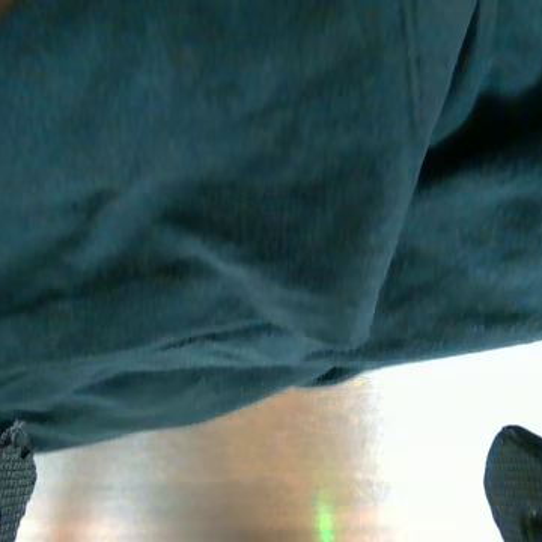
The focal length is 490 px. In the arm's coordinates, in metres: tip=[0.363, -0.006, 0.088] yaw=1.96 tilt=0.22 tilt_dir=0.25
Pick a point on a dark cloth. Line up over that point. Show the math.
Dark cloth: at (214, 202)
Where the gripper would land: (268, 213)
Offset right in the image ≈ -0.019 m
Offset up in the image ≈ 0.002 m
Image right, in the arm's axes = (cos(yaw), sin(yaw)) = (cos(1.96), sin(1.96)) = (-0.379, 0.925)
Image up, in the arm's axes = (-sin(yaw), cos(yaw)) = (-0.925, -0.379)
Move = offset right · image right + offset up · image up = -0.019 · (-0.379, 0.925) + 0.002 · (-0.925, -0.379) = (0.005, -0.018) m
Goal = tip + move = (0.363, -0.006) + (0.005, -0.018) = (0.368, -0.024) m
Distance to move = √(0.005² + (-0.018)²) = 0.019 m
Lined up before the move (within 0.02 m)? 0.019 < 0.02, so yes
